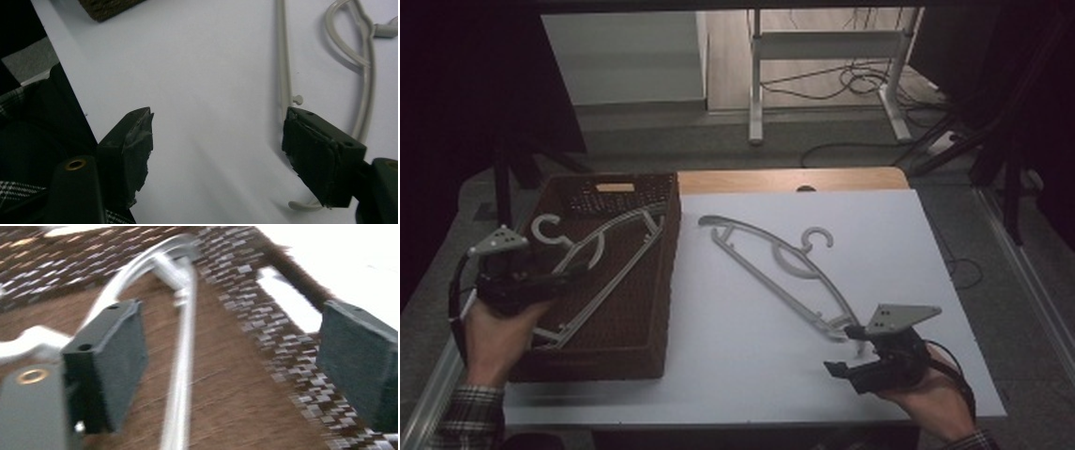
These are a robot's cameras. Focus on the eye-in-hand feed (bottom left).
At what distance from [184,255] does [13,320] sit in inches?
8.13

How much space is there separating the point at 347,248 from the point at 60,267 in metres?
0.421

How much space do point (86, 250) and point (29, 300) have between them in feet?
0.281

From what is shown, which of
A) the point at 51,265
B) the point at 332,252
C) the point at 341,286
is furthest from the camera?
the point at 332,252

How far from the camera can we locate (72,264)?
328 millimetres

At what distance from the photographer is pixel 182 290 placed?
342 millimetres

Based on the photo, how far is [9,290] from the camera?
313mm

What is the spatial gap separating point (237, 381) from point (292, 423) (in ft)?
0.215

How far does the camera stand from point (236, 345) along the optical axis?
0.312m

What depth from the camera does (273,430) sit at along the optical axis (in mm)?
255

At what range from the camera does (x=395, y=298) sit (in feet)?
1.262

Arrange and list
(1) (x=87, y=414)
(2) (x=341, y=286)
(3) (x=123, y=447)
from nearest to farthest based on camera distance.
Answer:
(1) (x=87, y=414) → (3) (x=123, y=447) → (2) (x=341, y=286)

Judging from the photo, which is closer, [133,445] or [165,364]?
[133,445]

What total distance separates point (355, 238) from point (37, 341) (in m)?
0.498

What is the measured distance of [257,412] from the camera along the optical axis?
0.265 m

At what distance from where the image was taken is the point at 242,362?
0.981 feet

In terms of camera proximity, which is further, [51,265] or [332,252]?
[332,252]

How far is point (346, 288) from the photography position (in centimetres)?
38.8

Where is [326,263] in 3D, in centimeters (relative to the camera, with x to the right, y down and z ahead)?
(19.5, -11.4, 42.0)

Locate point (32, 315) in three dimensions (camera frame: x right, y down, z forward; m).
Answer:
(-0.179, -0.024, 0.314)

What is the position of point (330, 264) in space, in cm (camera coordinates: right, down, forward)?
(20.0, -11.2, 41.9)

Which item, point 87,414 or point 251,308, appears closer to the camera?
point 87,414

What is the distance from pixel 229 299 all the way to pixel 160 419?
0.534 feet
